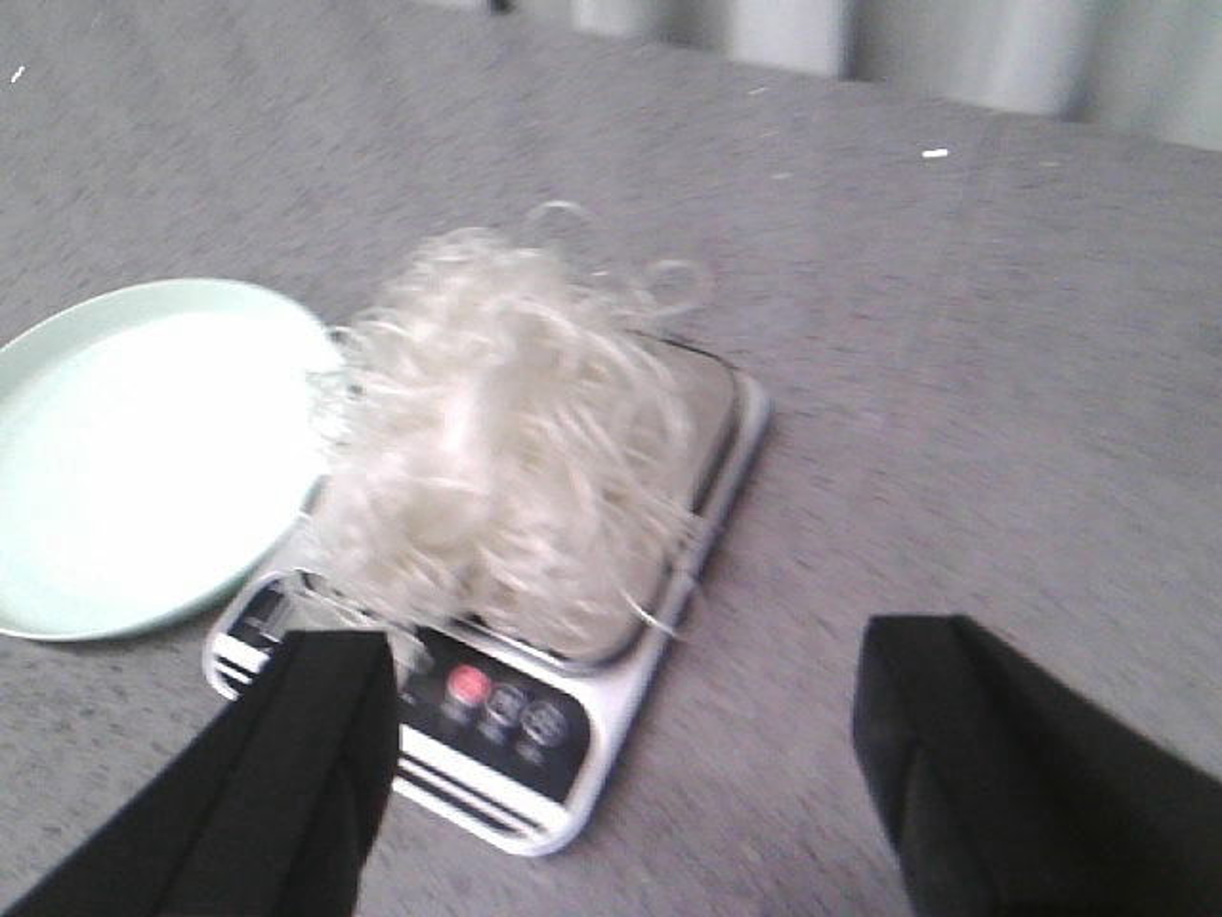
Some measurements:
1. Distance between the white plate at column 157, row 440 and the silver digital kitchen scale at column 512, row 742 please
Close to 22.0 centimetres.
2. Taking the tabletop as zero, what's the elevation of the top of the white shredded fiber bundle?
Its top is 10.1 centimetres up.
